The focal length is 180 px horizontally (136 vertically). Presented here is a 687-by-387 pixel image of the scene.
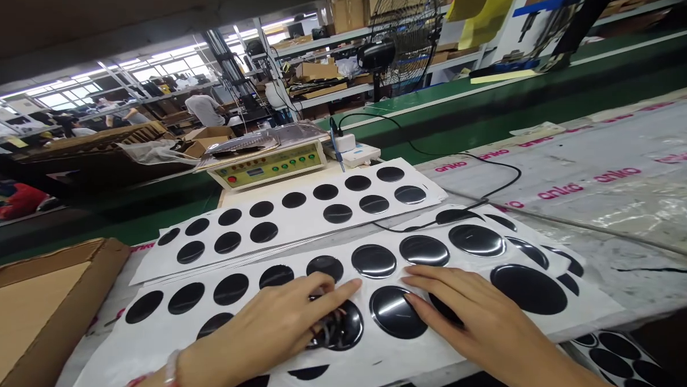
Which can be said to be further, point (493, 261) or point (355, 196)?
point (355, 196)

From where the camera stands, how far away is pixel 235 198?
0.387 m

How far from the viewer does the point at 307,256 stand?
0.254m

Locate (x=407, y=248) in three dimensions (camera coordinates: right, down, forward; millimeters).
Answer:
(86, 99, 260)

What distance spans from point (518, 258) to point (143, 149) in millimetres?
1032

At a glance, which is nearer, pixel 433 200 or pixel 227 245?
pixel 227 245

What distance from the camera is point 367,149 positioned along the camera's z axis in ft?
1.464

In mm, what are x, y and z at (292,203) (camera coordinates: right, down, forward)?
(-99, 25, 333)

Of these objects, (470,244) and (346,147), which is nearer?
(470,244)

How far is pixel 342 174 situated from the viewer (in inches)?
15.35

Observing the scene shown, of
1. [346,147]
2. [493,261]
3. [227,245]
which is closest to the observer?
[493,261]

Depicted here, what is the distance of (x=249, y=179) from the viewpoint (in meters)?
0.393

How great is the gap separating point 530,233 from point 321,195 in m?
0.296

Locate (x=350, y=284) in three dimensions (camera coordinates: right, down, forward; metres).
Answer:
(0.007, 0.128, 0.190)

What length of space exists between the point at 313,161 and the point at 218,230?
0.905 feet

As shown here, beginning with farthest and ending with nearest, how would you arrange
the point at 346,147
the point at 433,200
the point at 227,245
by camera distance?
the point at 346,147 > the point at 433,200 > the point at 227,245

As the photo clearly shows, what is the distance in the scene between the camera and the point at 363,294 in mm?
213

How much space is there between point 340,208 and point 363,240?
0.278ft

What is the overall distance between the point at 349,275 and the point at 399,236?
0.334ft

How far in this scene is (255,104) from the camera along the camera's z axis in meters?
1.749

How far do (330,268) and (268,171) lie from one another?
0.302 m

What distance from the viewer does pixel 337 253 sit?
0.836ft

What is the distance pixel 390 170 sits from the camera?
375 mm
